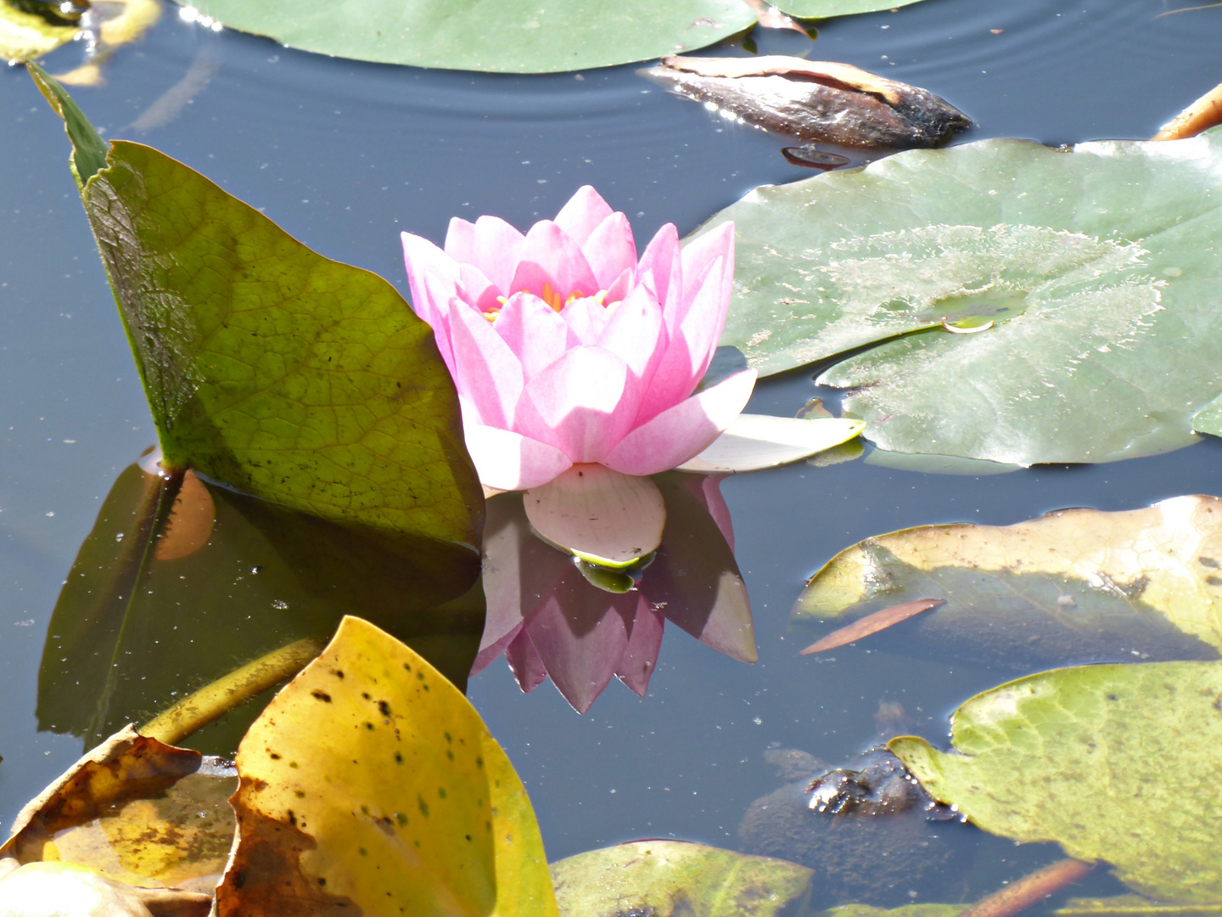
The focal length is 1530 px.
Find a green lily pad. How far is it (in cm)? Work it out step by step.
Location: (275, 352)
Edge pixels: (36, 77), (477, 543)
Size in the image = sqrt((477 - 36)^2 + (543 - 77)^2) = 642 px
Real size ≈ 19.1 cm
Distance from the camera = focal length * real size / size in the image = 1530 * 19.1 / 642 = 45.5 cm
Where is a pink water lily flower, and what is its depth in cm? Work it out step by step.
Location: (580, 340)
Edge pixels: (413, 296), (750, 389)
Size in the image = sqrt((750 - 413)^2 + (389 - 296)^2) = 350 px
Real size ≈ 11.1 cm
Distance from the camera = focal length * real size / size in the image = 1530 * 11.1 / 350 = 48.5 cm
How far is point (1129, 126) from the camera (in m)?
0.665
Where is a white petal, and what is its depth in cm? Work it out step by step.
Location: (771, 441)
Edge pixels: (678, 469), (864, 422)
Size in the image = sqrt((864 - 678)^2 + (469 - 422)^2) = 192 px
Real size ≈ 6.5 cm
Distance from the camera = focal length * real size / size in the image = 1530 * 6.5 / 192 = 51.8 cm
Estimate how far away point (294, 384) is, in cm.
46.4
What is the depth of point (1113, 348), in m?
0.538
